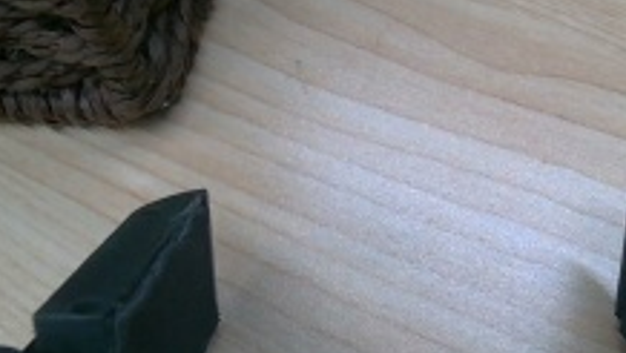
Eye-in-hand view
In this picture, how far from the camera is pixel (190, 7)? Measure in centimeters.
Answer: 15.8 centimeters
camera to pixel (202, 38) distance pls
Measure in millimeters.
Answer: 166 millimeters
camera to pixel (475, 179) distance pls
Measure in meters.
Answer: 0.138 meters
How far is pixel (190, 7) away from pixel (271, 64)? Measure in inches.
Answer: 0.9 inches
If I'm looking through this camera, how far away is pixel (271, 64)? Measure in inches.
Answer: 6.3 inches
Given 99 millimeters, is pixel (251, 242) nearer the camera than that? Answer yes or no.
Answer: no
